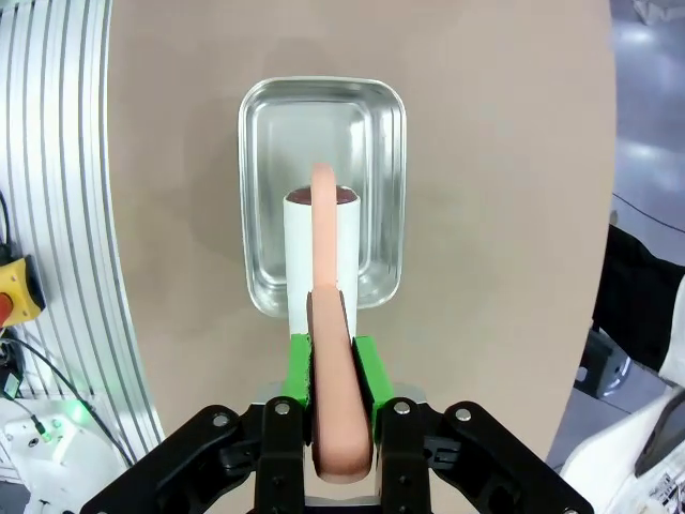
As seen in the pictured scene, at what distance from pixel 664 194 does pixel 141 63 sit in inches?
94.24

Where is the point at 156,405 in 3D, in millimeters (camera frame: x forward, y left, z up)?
(362, 199, -150)

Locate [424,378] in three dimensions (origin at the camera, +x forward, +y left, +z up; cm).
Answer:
(43.8, -9.5, -13.4)

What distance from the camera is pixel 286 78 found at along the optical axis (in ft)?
0.84

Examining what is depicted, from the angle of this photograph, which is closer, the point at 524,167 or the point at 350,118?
the point at 350,118

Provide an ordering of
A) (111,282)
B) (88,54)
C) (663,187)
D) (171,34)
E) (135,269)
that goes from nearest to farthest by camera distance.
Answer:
(171,34)
(135,269)
(88,54)
(111,282)
(663,187)

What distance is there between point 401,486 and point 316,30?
0.34 m

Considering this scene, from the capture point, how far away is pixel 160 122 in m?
0.29

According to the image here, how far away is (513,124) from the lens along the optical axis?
1.223ft

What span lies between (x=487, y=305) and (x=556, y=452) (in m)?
2.25

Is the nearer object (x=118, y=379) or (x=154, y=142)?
(x=154, y=142)

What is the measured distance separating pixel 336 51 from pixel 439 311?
0.932 feet

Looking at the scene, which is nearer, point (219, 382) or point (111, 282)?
point (219, 382)

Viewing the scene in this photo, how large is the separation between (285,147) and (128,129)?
139 millimetres

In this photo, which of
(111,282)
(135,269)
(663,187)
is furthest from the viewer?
(663,187)

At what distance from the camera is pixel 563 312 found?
1.549ft

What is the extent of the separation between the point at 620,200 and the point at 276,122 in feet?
6.06

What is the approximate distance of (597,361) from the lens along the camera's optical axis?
4.333 feet

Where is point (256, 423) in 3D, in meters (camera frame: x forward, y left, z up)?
(0.101, 0.025, -0.045)

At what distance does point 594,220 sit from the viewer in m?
0.44

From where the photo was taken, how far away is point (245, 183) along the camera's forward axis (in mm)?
272

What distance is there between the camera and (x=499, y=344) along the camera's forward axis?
0.45 meters

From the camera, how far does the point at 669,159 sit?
155.8cm
